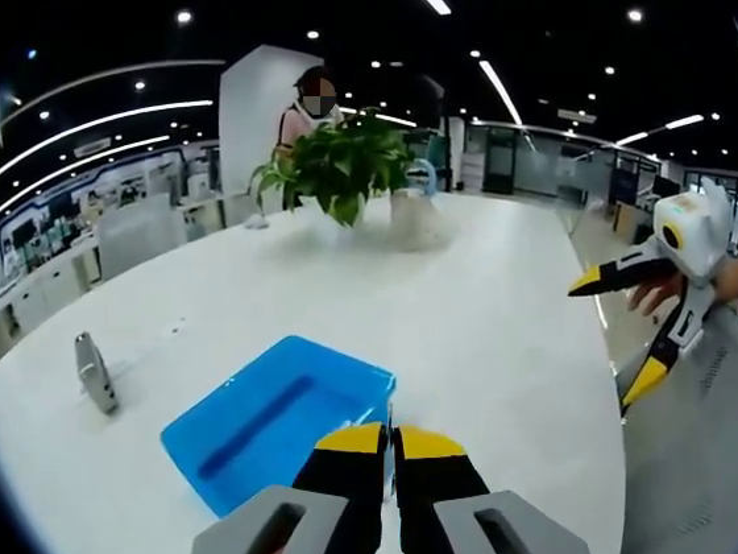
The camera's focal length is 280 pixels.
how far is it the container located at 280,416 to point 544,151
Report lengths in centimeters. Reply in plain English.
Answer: Around 616.7cm, point to point.
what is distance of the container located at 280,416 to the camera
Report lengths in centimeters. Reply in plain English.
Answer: Maybe 23.2cm.
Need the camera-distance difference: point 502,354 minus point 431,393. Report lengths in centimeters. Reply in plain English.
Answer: About 4.2cm.
